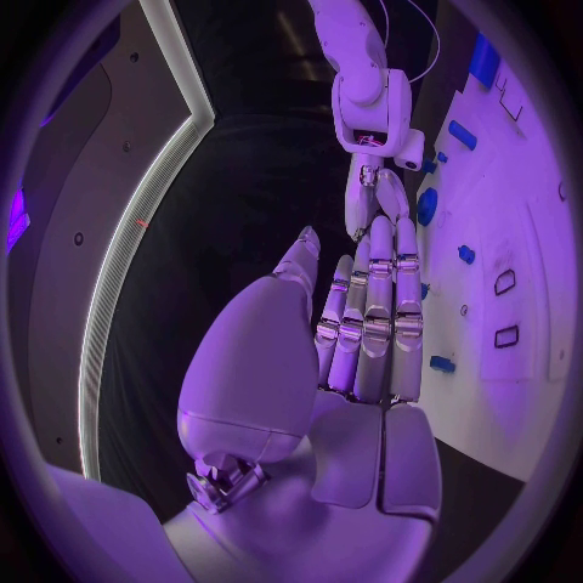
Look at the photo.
Q: Tell me the distance from the camera to pixel <434, 222>. In centimeters, please. Tell me briefly.
A: It's 21.7 cm away.
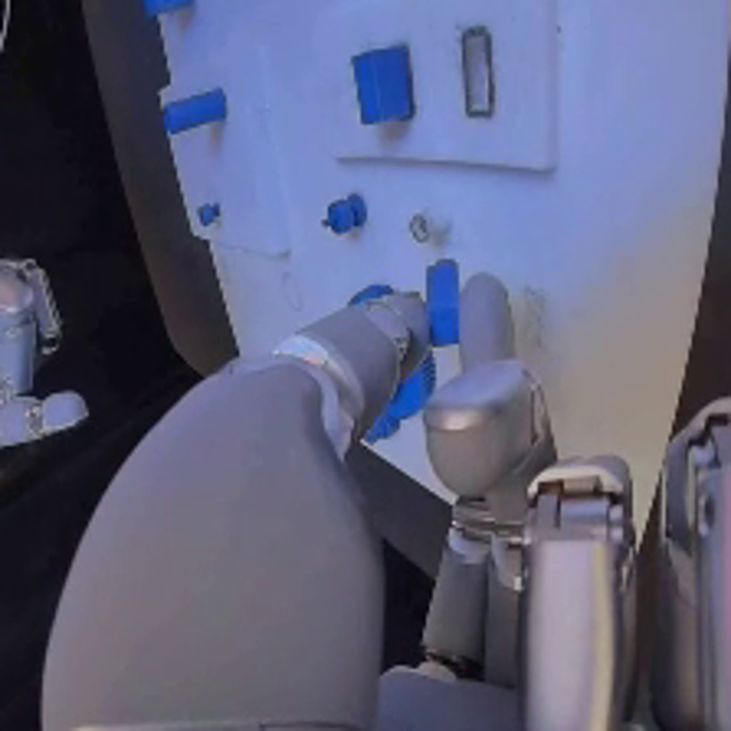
Q: Tell me the distance from the camera to pixel <391, 460>. In centimeters, please. Tell me briefly.
A: It's 29.9 cm away.
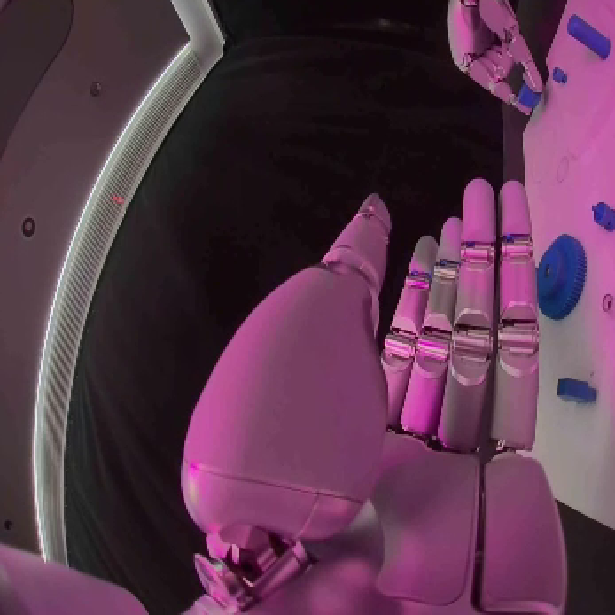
Q: Tell me the distance from the camera to pixel <543, 270>. In centimeters, please. Tell me briefly.
A: It's 14.2 cm away.
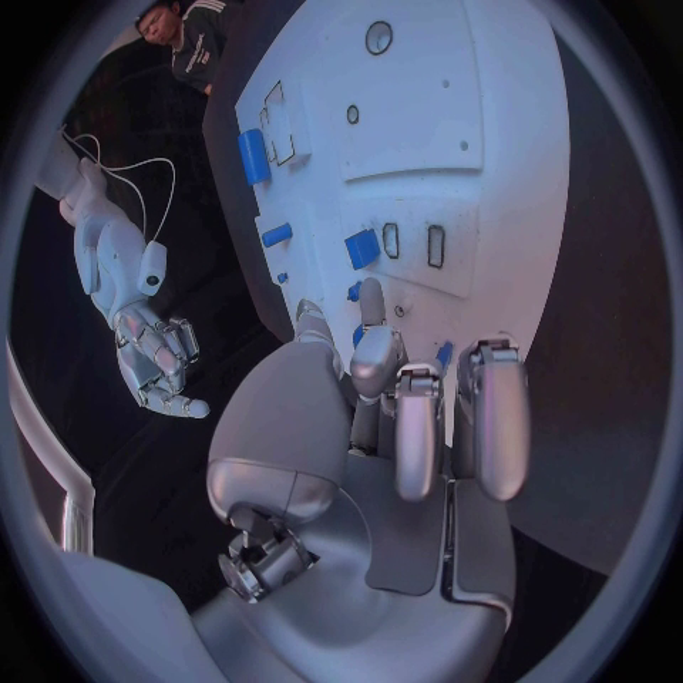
Q: Tell me the distance from the camera to pixel <226, 170>. In centimeters, please. Tell me briefly.
A: It's 31.6 cm away.
